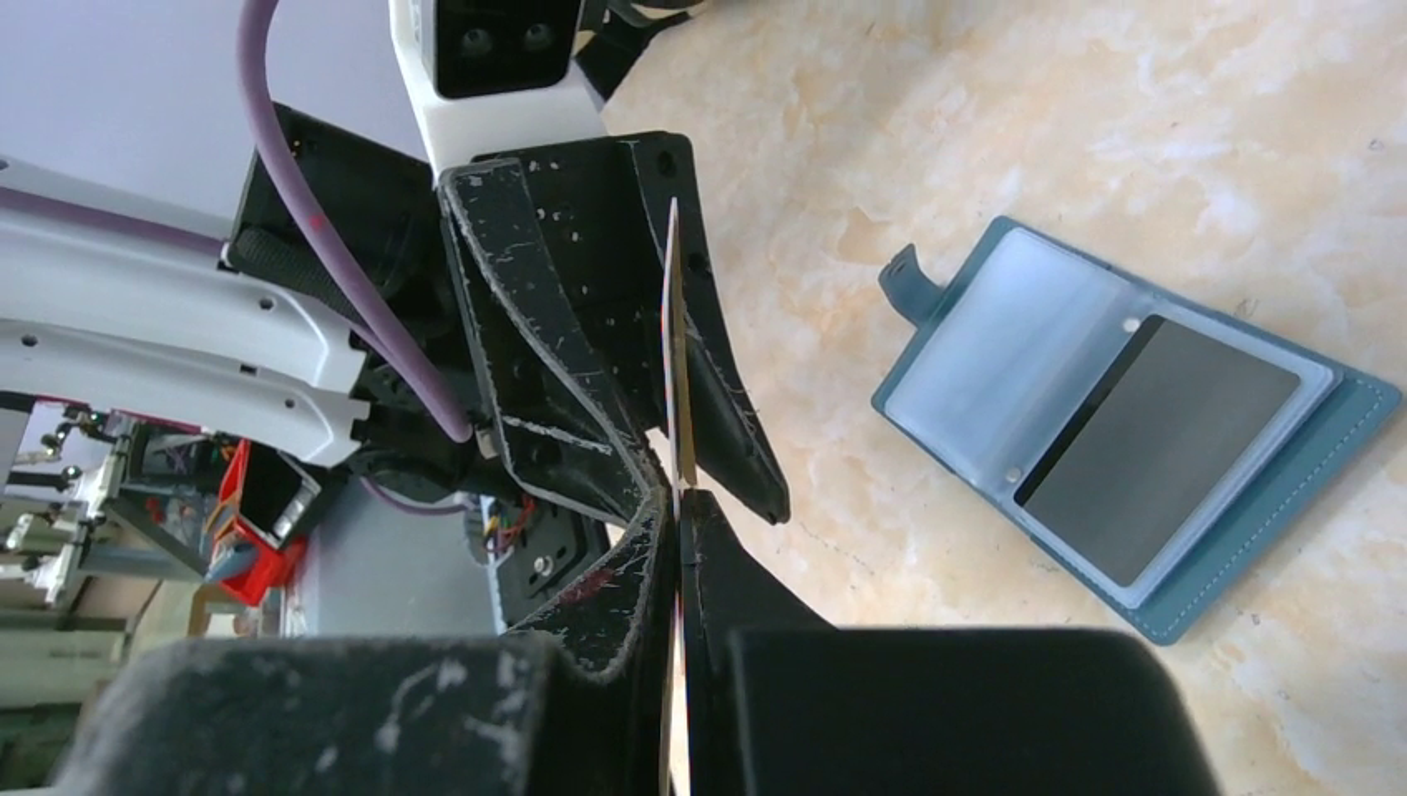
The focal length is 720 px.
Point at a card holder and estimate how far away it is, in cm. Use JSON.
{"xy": [929, 297], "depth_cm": 33.4}
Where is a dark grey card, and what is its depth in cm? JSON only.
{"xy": [1160, 435], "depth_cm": 24.4}
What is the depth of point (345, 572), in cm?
76.3
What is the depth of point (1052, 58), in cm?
32.5
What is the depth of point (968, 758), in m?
0.03
